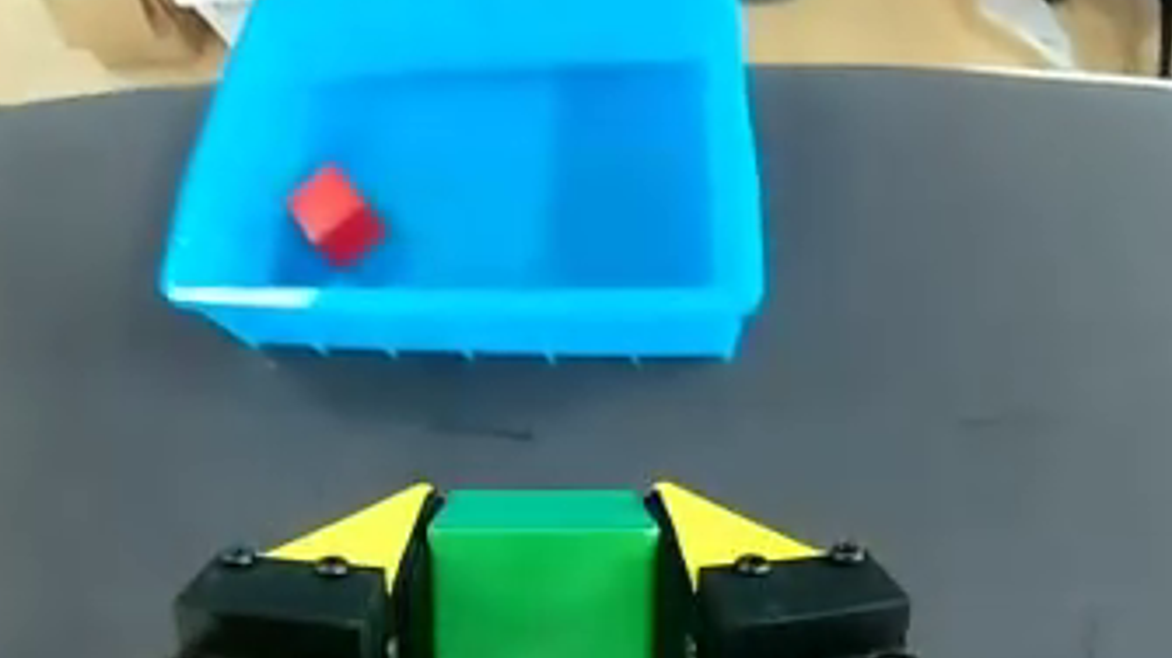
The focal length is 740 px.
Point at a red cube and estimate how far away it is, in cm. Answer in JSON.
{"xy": [334, 215], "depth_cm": 30.9}
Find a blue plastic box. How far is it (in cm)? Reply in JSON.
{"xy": [460, 309], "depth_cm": 24.3}
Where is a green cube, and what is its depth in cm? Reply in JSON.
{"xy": [540, 614], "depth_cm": 9.1}
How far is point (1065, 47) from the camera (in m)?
1.201
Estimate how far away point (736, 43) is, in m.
0.274
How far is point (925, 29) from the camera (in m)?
1.255
